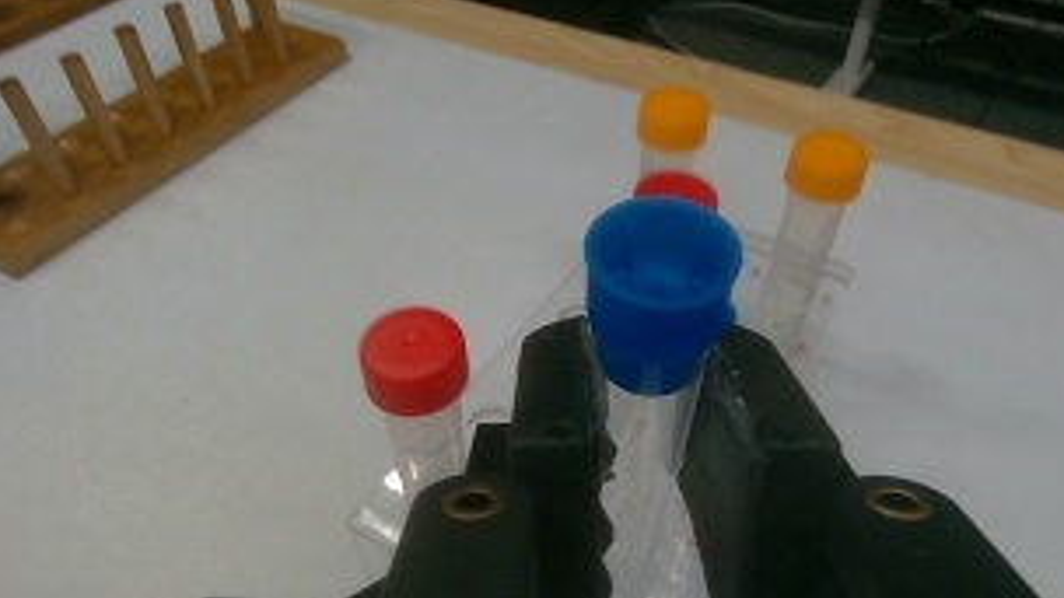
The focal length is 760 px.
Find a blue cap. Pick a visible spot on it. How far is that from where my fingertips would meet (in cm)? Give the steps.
Where the fingertips would meet: pixel (626, 389), depth: about 11.2 cm
Blue cap: pixel (663, 250), depth: about 7.1 cm
Forward = object depth - fingertip depth = 7.1 - 11.2 = -4.1 cm
Right of the fingertips: about 0.0 cm
Down from the fingertips: about -1.5 cm
Distance = sqrt(forward^2 + right^2 + down^2) = sqrt((-4.1)^2 + 0.0^2 + (-1.5)^2) = 4.4 cm
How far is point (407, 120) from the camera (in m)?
0.443
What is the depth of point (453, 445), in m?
0.164
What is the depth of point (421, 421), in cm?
15.2
